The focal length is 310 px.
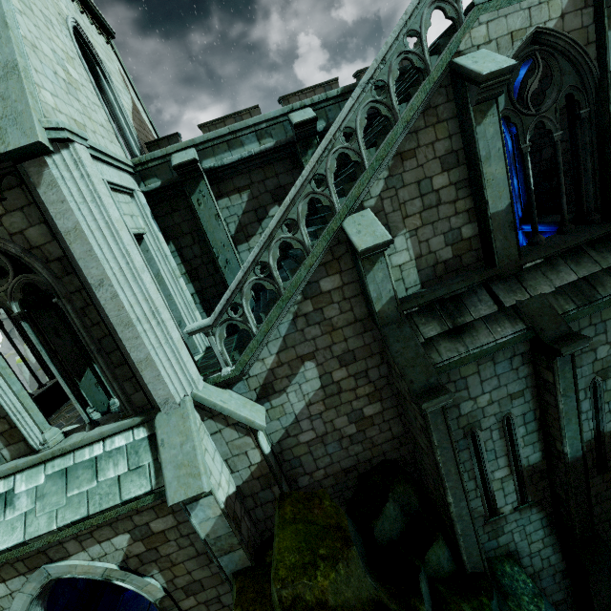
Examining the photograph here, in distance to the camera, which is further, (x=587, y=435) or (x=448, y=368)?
(x=587, y=435)

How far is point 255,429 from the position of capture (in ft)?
23.0

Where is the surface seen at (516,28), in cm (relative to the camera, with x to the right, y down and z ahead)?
(431, -567, 625)

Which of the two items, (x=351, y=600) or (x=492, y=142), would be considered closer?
(x=351, y=600)

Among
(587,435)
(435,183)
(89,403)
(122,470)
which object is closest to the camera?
(122,470)

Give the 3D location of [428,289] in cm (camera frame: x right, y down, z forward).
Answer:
(296, -38, 737)

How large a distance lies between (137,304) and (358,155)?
5426 mm

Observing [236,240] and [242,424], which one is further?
[236,240]

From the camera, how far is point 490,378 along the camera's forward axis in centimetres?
723

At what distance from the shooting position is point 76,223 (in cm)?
525

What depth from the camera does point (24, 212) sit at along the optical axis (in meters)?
5.41

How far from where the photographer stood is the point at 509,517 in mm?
8430

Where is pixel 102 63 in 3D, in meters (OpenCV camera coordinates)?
(-6.44, -7.68, 9.70)

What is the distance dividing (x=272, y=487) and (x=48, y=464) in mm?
4822

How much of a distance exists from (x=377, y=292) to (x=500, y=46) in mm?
5615

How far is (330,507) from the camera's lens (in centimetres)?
657

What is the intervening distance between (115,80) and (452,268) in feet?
41.3

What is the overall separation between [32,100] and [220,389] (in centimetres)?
617

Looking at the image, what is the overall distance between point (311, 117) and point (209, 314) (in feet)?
20.4

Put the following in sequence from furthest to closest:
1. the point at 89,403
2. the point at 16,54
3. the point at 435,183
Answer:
the point at 89,403 > the point at 435,183 > the point at 16,54

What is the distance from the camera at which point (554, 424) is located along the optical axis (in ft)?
24.0

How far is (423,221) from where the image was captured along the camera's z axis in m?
7.15

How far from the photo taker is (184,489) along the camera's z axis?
5746 millimetres
